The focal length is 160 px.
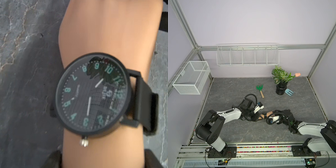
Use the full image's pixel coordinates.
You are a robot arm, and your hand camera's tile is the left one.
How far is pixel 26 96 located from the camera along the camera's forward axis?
140mm

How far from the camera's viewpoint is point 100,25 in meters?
0.112

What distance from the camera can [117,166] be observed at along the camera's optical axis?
0.080 meters

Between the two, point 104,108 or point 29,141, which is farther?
point 29,141

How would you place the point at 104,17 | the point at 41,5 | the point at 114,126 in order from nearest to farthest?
1. the point at 114,126
2. the point at 104,17
3. the point at 41,5

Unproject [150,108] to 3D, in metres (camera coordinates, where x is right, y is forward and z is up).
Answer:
(0.040, 0.096, -0.014)

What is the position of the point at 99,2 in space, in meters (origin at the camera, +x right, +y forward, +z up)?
(0.012, 0.119, 0.058)

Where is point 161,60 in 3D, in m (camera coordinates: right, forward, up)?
(0.098, 0.198, 0.029)

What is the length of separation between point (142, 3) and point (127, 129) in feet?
0.267

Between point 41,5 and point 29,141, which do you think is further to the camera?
point 41,5

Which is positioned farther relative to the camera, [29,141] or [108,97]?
[29,141]

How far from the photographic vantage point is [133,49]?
104mm

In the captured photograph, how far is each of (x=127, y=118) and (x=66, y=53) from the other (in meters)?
0.066

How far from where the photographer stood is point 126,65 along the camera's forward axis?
3.96 inches

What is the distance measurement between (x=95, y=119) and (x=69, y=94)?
0.021 m

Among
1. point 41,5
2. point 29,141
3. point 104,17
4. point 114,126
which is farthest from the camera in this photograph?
point 41,5

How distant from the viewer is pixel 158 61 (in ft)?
0.641

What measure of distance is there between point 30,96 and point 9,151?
0.129ft

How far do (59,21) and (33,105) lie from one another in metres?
0.080

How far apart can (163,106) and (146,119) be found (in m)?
0.110

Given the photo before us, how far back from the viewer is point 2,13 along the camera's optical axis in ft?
0.481

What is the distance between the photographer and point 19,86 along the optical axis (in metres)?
0.140

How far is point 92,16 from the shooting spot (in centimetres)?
11.7
